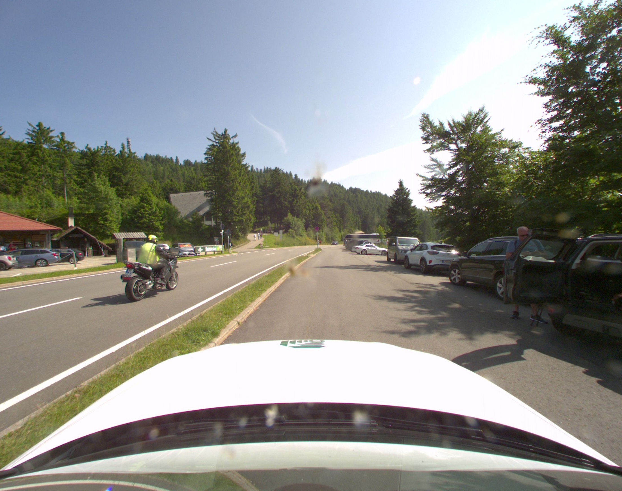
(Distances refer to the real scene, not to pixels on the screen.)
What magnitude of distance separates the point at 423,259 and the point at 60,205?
171 ft

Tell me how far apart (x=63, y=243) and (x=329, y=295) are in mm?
37561

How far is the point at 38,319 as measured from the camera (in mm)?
5106

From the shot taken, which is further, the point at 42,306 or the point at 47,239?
the point at 47,239

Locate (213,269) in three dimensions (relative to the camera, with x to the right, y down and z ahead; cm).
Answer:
(-495, 120, 1366)

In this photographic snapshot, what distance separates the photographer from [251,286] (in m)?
7.90

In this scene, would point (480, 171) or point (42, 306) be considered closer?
point (42, 306)

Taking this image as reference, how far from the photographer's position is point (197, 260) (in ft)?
65.6

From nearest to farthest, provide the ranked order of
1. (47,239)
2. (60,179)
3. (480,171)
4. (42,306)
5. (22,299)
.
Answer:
1. (42,306)
2. (22,299)
3. (480,171)
4. (47,239)
5. (60,179)

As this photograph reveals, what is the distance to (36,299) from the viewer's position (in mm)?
6753

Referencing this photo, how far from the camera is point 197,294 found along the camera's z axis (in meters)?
7.48

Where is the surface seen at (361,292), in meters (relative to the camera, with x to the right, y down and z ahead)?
(1.41, 1.31, 7.91)

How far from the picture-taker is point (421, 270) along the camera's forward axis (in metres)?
13.8

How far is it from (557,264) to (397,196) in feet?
142

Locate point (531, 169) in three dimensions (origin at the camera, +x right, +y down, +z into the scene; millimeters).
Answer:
(8476, -2907, 10903)

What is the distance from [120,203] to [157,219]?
17.4ft

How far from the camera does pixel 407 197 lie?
45.4 metres

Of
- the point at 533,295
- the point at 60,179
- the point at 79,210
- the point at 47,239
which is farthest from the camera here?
the point at 60,179

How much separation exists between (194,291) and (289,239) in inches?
2418

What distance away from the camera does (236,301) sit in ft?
20.5

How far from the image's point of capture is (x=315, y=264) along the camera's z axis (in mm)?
17304

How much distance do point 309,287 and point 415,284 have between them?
3482mm

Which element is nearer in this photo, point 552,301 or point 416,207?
point 552,301
